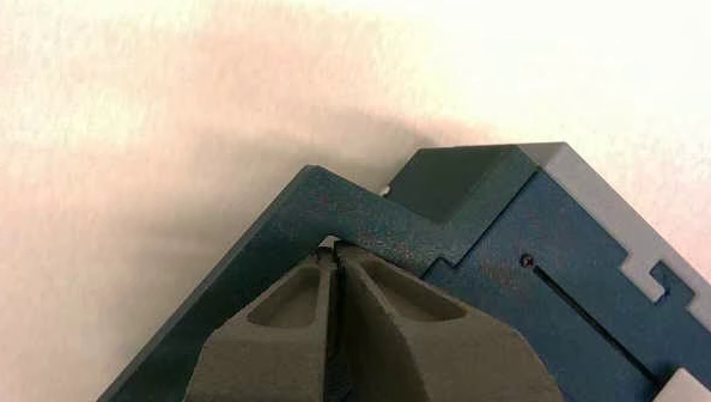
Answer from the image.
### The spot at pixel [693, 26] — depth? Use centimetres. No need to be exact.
24 cm

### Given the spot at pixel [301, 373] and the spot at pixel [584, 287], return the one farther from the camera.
The spot at pixel [584, 287]

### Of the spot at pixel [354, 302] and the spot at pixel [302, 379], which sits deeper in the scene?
The spot at pixel [354, 302]

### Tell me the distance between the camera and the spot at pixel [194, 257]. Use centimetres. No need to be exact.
20 cm

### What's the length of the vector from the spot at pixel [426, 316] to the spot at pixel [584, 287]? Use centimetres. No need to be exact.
7 cm

